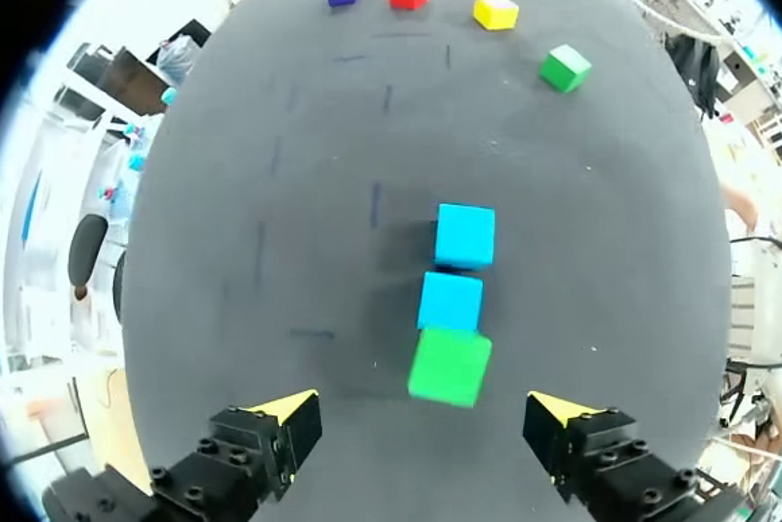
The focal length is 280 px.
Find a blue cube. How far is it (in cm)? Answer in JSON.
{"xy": [452, 298], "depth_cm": 14.5}
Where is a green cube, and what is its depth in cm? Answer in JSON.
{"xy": [452, 359], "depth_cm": 11.3}
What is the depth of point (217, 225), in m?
0.18
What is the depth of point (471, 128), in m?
0.18
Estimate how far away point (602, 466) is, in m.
0.05
